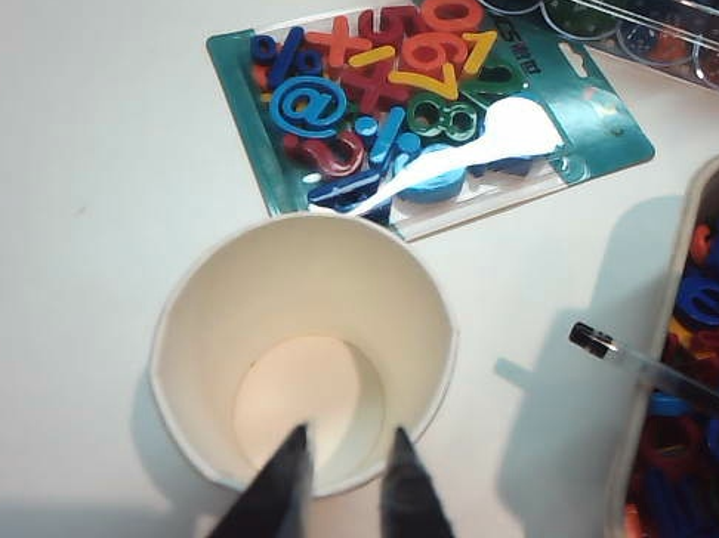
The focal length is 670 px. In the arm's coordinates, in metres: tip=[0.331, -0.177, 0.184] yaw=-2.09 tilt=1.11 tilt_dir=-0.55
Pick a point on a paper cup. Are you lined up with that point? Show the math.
Paper cup: at (299, 368)
Going straight down, the gripper lands: below the image
Gap right in the image: about -0.023 m
Gap up in the image: about 0.061 m
Image right, in the arm's axes = (cos(yaw), sin(yaw)) = (cos(-2.09), sin(-2.09)) = (-0.496, -0.868)
Image up, in the arm's axes = (-sin(yaw), cos(yaw)) = (0.868, -0.496)
Move = gap right * image right + gap up * image up = -0.023 * (-0.496, -0.868) + 0.061 * (0.868, -0.496) = (0.064, -0.010) m
Target = tip + move = (0.331, -0.177) + (0.064, -0.010) = (0.395, -0.187) m
Length of the move = sqrt(0.064^2 + (-0.010)^2) = 0.065 m
Lined up (within 0.02 m)? 0.065 >= 0.02, so no
